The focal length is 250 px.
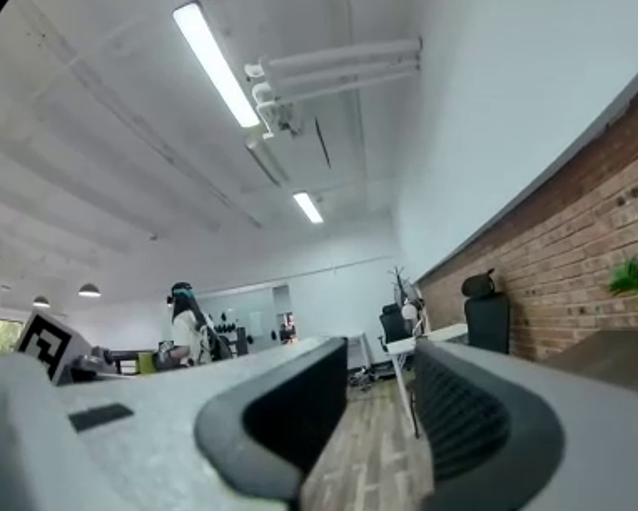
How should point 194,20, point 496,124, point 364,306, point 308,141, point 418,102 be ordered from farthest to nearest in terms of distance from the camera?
point 364,306, point 308,141, point 418,102, point 194,20, point 496,124

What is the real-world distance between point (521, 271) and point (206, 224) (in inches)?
207.25

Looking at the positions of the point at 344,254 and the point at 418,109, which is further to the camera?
the point at 344,254

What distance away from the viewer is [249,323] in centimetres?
494.3

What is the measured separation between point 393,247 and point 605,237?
4300 millimetres

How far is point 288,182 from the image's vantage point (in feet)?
10.528

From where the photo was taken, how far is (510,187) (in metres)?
0.912

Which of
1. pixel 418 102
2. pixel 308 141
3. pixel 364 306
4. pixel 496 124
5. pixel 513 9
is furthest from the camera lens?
pixel 364 306

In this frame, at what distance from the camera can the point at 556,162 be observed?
60.1 centimetres

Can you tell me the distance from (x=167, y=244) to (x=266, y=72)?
4.837 m

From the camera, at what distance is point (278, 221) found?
17.167ft

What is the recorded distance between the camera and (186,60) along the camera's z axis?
1.896 m

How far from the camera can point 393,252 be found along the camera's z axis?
4785 millimetres

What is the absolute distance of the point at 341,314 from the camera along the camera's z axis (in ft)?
15.288

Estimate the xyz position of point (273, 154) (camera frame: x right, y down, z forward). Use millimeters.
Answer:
(-526, -1067, 2647)

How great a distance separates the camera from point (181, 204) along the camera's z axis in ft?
14.475

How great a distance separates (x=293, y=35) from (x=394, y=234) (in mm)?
3898

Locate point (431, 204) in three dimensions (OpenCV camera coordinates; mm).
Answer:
(1073, -484, 2233)

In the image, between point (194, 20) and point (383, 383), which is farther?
point (383, 383)

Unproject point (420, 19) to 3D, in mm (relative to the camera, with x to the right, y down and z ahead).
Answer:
(610, -1654, 1219)

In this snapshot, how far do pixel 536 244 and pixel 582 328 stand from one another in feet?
1.528

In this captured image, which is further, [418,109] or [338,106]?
[338,106]

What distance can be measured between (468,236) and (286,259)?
3.857 m
